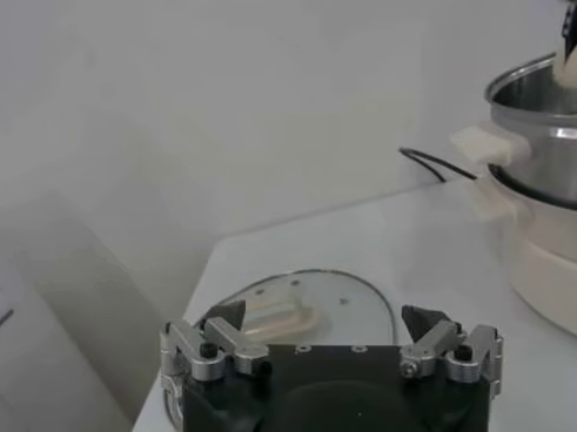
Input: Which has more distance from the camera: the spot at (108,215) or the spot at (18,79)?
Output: the spot at (108,215)
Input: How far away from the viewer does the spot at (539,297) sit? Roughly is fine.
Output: approximately 367 mm
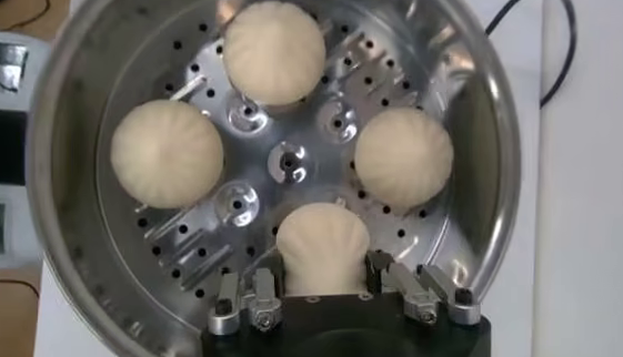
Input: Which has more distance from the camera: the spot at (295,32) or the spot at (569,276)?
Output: the spot at (569,276)
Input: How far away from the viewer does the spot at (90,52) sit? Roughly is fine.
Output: approximately 222 mm
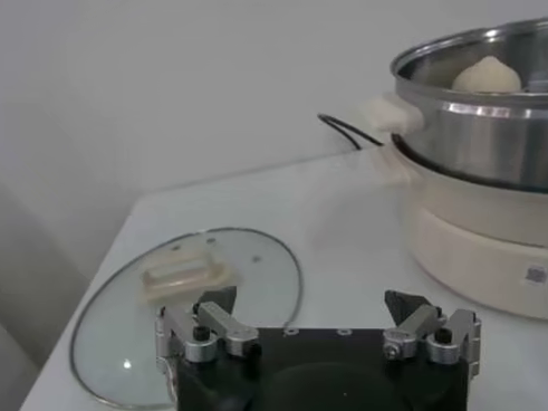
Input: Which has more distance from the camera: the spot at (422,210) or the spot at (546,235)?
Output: the spot at (422,210)
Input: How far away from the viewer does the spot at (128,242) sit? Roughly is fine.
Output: approximately 604 mm
